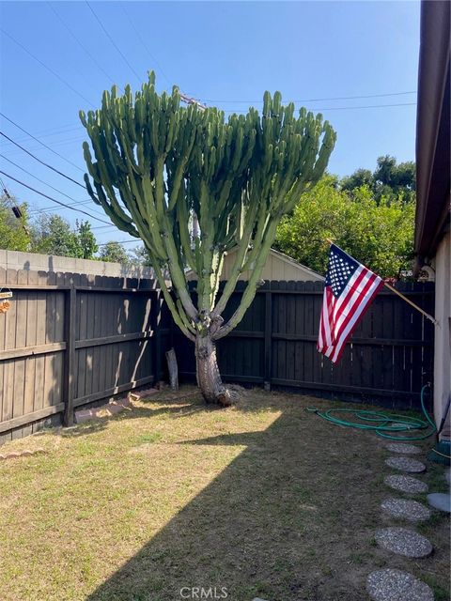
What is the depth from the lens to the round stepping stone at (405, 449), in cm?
408.6
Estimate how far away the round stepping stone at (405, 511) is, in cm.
282.4
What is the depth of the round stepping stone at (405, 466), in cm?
364.6
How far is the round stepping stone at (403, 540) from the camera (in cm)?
240.2
